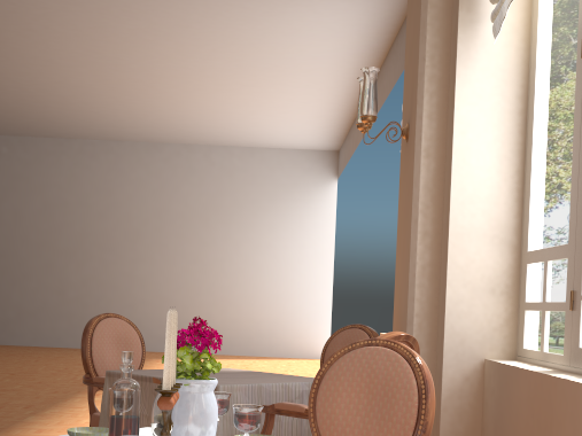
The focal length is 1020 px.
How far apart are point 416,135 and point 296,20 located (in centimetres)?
598

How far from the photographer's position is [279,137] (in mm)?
18349

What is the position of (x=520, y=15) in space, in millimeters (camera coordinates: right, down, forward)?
(1098, -964, 5002)

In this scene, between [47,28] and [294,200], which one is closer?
[47,28]

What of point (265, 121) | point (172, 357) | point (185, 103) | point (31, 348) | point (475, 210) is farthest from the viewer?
point (31, 348)

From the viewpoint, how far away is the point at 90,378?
16.4 ft

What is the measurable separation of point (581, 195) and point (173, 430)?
2.47m

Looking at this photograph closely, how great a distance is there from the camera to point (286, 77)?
44.6 ft

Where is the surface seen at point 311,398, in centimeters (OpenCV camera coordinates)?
(6, 53, 295)

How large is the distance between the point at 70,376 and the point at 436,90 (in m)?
8.48

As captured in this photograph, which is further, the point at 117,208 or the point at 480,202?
the point at 117,208

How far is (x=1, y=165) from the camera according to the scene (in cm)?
1947

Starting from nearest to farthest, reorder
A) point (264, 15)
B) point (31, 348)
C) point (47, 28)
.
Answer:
1. point (264, 15)
2. point (47, 28)
3. point (31, 348)

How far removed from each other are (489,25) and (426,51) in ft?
1.11

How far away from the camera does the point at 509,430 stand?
430cm

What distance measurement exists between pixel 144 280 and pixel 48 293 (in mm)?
1836

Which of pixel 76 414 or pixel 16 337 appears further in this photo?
pixel 16 337

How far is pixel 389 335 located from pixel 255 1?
272 inches

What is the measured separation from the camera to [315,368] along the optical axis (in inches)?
642

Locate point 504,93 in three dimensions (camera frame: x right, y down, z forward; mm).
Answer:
(1021, -592, 4967)

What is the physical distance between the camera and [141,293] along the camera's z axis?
1933cm

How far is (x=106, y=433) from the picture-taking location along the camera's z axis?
7.72 ft

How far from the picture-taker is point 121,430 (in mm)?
2056
